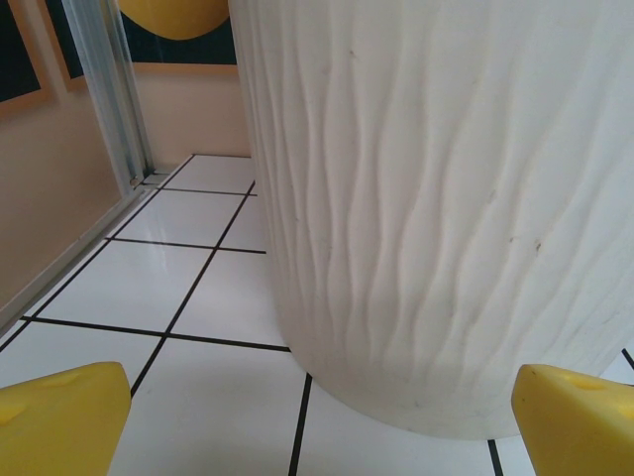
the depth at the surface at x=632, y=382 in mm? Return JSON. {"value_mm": 230}
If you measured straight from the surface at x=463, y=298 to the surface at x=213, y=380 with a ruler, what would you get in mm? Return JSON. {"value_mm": 155}
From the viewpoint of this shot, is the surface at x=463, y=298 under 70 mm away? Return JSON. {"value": false}
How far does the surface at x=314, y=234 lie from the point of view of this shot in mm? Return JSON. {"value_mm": 164}
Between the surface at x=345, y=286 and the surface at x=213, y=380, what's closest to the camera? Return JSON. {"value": "surface at x=345, y=286"}
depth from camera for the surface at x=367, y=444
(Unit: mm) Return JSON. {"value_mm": 199}
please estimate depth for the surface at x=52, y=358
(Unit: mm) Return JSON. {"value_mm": 244}
